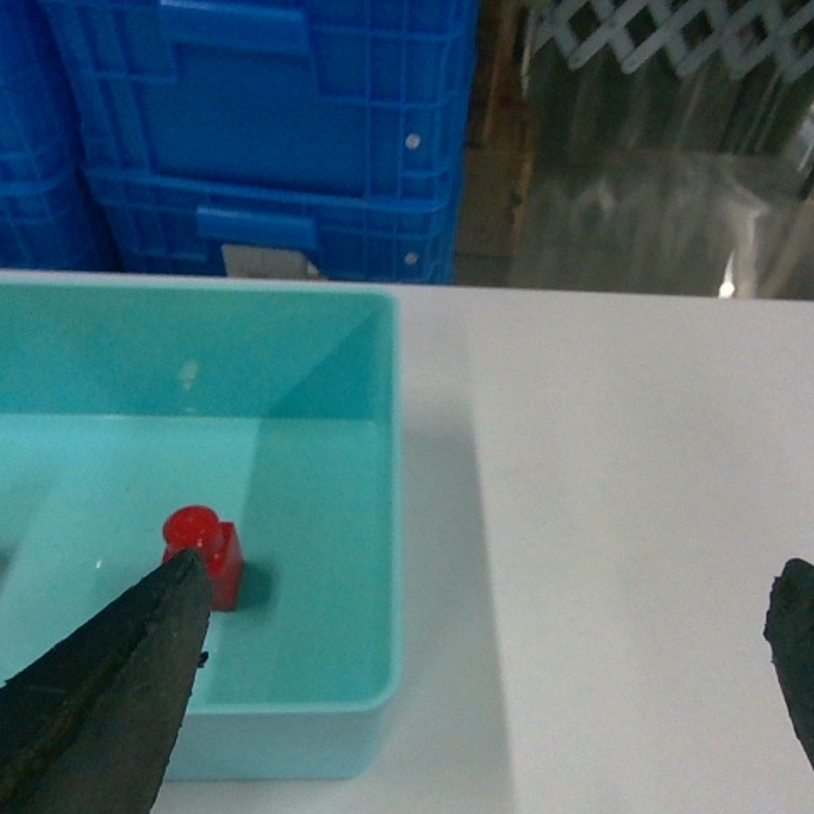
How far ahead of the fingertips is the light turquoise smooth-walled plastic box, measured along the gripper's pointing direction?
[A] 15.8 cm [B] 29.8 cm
[B]
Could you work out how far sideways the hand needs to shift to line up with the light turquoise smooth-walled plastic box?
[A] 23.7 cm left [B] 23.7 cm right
[A]
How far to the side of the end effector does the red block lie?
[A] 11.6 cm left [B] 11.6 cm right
[A]
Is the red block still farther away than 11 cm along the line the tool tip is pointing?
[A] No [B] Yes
[B]
